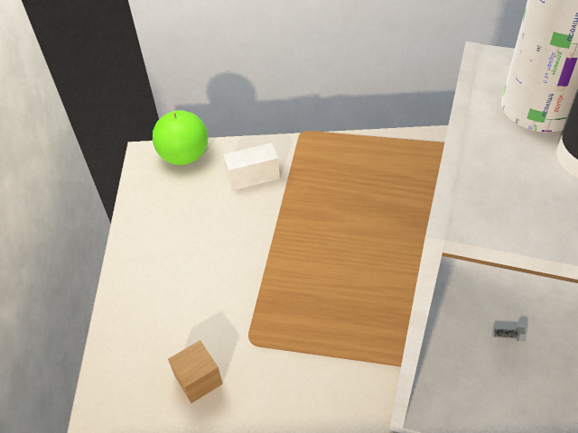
From the camera's viewpoint, the farther of the block at (195, 371) and pixel (116, 53) is pixel (116, 53).
From the camera's viewpoint, the farther of pixel (512, 15) and pixel (128, 311) is pixel (512, 15).
From the camera's viewpoint, the farther of pixel (101, 142) and the bolt at (510, 334) is pixel (101, 142).
From the camera's viewpoint, the farther of pixel (465, 156) and pixel (510, 35) is pixel (510, 35).
Pixel (512, 15) and the bolt at (510, 334) are 0.676 m apart.
The photo places pixel (397, 107) at a depth of 1.303 m.
